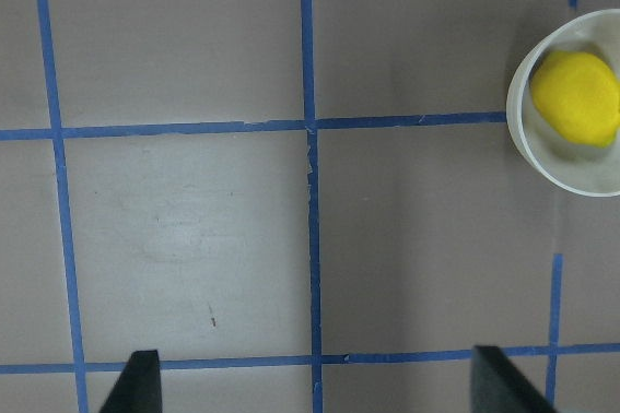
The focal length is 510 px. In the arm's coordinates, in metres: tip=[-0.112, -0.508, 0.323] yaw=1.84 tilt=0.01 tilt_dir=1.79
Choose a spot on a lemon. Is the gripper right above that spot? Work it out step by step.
Lemon: pixel (574, 87)
Spot straight below the gripper: (284, 197)
Error right in the image: about 0.243 m
Error up in the image: about 0.096 m
Image right, in the arm's axes = (cos(yaw), sin(yaw)) = (cos(1.84), sin(1.84)) = (-0.266, 0.964)
Image up, in the arm's axes = (-sin(yaw), cos(yaw)) = (-0.964, -0.266)
Move = error right * image right + error up * image up = 0.243 * (-0.266, 0.964) + 0.096 * (-0.964, -0.266) = (-0.157, 0.209) m
Goal = tip + move = (-0.112, -0.508) + (-0.157, 0.209) = (-0.269, -0.299) m
Length of the move = sqrt((-0.157)^2 + 0.209^2) = 0.261 m
Lined up (within 0.02 m)? 0.261 >= 0.02, so no
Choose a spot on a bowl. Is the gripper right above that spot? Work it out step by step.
Bowl: pixel (587, 169)
Spot straight below the gripper: (284, 197)
Error right in the image: about 0.283 m
Error up in the image: about 0.022 m
Image right, in the arm's axes = (cos(yaw), sin(yaw)) = (cos(1.84), sin(1.84)) = (-0.266, 0.964)
Image up, in the arm's axes = (-sin(yaw), cos(yaw)) = (-0.964, -0.266)
Move = error right * image right + error up * image up = 0.283 * (-0.266, 0.964) + 0.022 * (-0.964, -0.266) = (-0.096, 0.267) m
Goal = tip + move = (-0.112, -0.508) + (-0.096, 0.267) = (-0.208, -0.241) m
Length of the move = sqrt((-0.096)^2 + 0.267^2) = 0.284 m
Lined up (within 0.02 m)? 0.284 >= 0.02, so no
